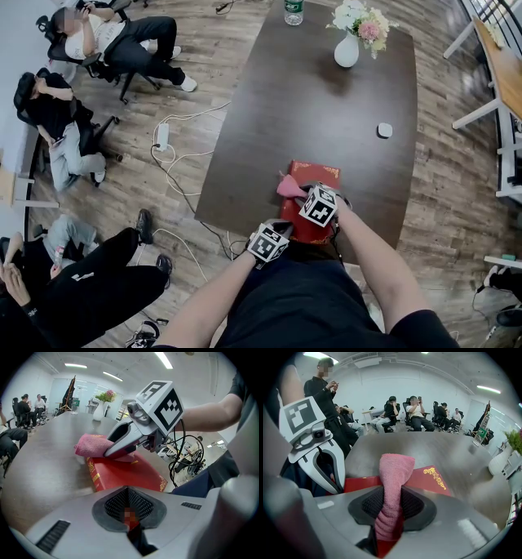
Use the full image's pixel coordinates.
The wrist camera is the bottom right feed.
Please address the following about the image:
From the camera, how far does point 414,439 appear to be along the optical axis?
0.991 ft

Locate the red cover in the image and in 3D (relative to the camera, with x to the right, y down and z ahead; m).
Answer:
[431, 477], at (0.084, 0.046, 0.116)

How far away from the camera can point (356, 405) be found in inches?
83.74

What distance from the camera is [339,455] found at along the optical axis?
0.108 metres

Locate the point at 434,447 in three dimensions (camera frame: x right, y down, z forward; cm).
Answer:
(19.5, -4.1, 25.1)

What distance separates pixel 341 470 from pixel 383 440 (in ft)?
0.786

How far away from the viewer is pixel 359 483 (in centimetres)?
11.9

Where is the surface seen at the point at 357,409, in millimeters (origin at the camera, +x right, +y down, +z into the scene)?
(-1694, -2258, 2271)

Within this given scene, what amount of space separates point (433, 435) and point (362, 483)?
1.449 feet

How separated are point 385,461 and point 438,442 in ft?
1.037

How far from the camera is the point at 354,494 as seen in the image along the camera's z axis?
0.219 feet

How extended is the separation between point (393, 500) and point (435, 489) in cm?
8.4

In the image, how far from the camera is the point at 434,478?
0.112 metres

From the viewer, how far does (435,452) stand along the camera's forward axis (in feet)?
0.757

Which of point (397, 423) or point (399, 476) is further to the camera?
point (397, 423)

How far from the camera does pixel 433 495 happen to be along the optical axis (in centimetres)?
6.3

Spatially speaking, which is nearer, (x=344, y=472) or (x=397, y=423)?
(x=344, y=472)

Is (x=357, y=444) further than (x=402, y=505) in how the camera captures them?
Yes

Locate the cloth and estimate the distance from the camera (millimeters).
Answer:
[396,469], 106 millimeters
